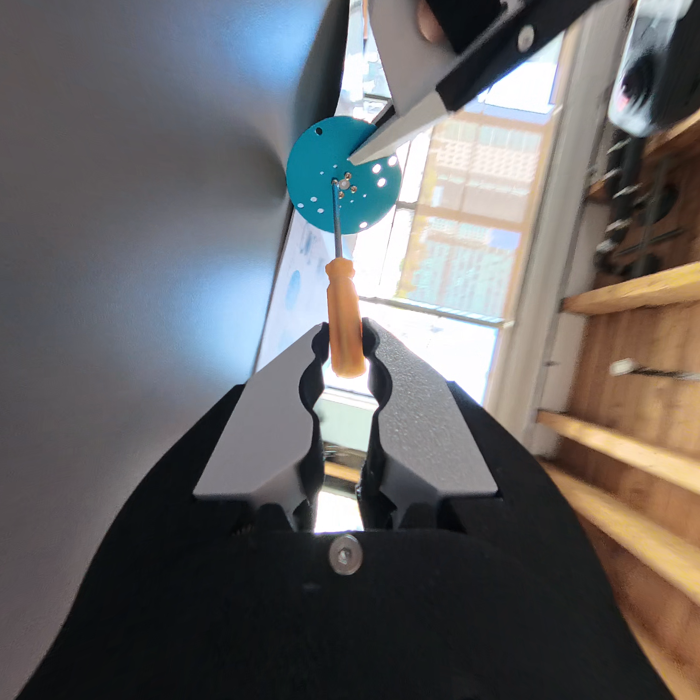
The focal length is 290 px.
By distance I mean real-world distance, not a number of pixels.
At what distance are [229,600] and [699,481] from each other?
2.573 metres

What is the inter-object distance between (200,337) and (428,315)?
3649 millimetres

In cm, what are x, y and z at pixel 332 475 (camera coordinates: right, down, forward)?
(-18.7, 133.1, 311.1)

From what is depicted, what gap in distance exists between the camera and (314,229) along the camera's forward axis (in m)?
0.296

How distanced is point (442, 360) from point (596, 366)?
1.487 metres

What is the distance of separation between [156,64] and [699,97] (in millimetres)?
238

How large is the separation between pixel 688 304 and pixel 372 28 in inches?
126.78

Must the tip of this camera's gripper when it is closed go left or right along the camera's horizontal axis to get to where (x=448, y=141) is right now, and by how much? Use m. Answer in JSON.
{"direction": "right", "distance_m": 1.207}

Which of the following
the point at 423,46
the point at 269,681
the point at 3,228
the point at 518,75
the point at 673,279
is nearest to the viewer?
the point at 269,681

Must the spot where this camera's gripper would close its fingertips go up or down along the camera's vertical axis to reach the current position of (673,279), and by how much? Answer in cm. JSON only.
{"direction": "up", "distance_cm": 46.6}

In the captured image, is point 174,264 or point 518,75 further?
point 518,75

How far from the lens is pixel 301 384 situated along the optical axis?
9.5 centimetres

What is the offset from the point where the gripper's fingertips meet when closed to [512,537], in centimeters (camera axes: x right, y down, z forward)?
(3.3, 4.9, -9.7)

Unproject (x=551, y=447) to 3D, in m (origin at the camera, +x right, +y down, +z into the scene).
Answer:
(2.190, 1.062, 3.199)

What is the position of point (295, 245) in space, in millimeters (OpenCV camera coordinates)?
(-47, -89, 252)

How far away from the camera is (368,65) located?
10.411 feet

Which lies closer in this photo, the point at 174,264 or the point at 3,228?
the point at 3,228

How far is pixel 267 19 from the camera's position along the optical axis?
14.0cm

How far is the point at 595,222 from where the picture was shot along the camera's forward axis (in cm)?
317.7

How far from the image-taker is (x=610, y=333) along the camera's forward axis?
9.302 ft

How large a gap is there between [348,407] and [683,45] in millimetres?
3404

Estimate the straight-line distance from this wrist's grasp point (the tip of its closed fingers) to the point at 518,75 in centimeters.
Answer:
507.2

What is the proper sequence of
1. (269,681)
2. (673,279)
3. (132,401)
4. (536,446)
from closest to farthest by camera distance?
1. (269,681)
2. (132,401)
3. (673,279)
4. (536,446)

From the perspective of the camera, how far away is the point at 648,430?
2250 mm

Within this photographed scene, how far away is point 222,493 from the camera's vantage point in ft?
0.209

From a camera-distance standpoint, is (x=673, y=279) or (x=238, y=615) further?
(x=673, y=279)

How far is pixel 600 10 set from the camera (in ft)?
10.267
